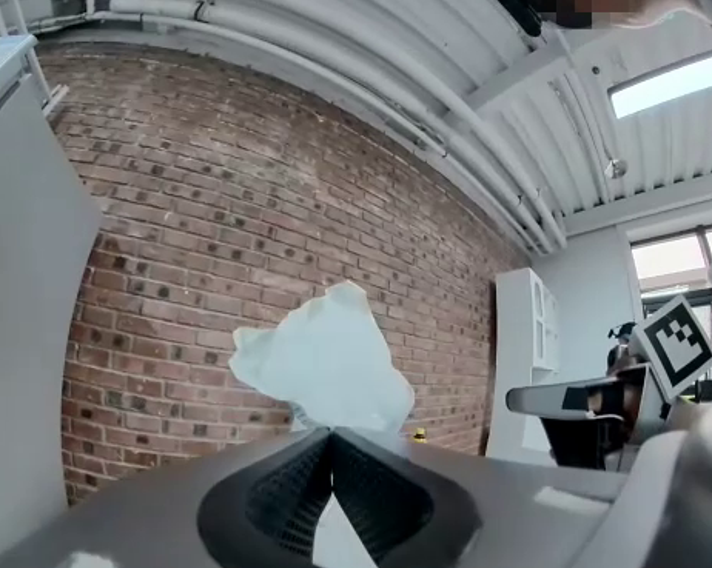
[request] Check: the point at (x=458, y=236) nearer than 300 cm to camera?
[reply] yes
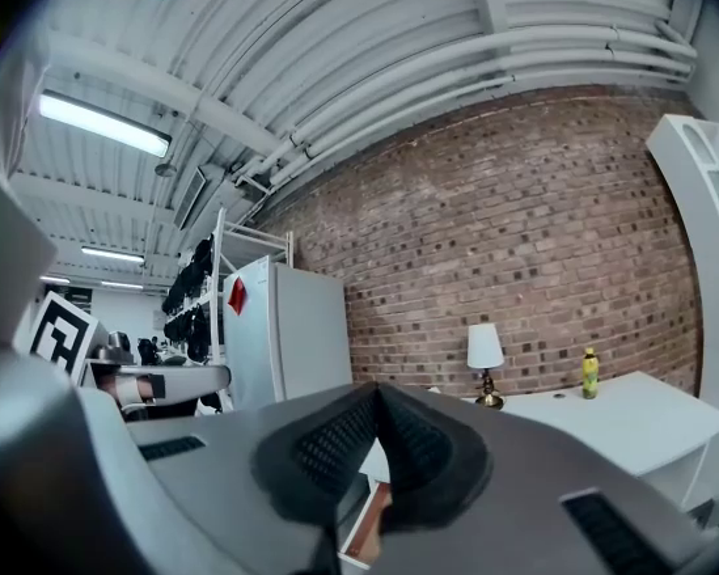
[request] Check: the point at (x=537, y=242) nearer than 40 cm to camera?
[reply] no
